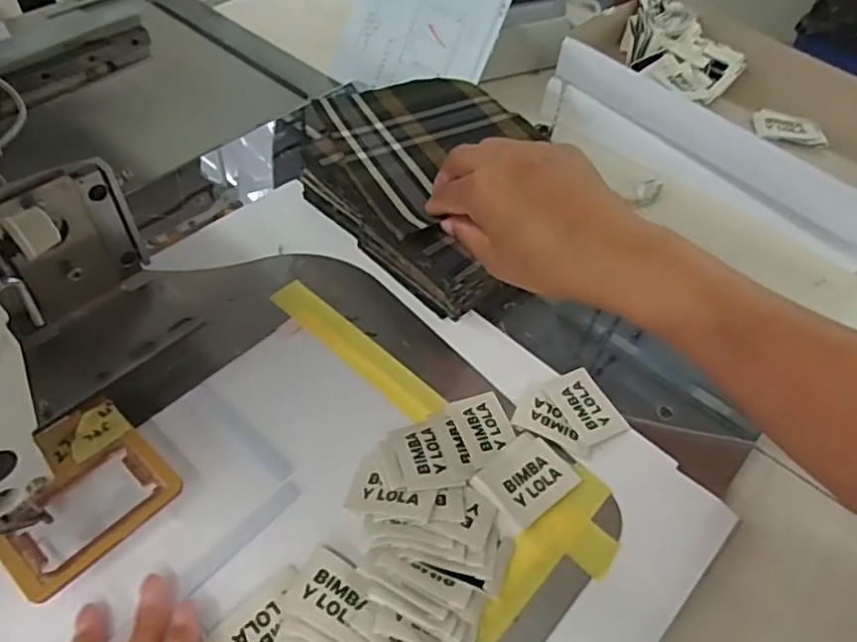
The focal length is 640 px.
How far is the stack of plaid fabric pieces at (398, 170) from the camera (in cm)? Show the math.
Edge pixels: (306, 135), (544, 135)
Physical span ≈ 18.1 cm
Span in the image = 544 - 306 = 238 px
Depth = focal length * physical span / span in the image = 640 * 18.1 / 238 = 48.7 cm
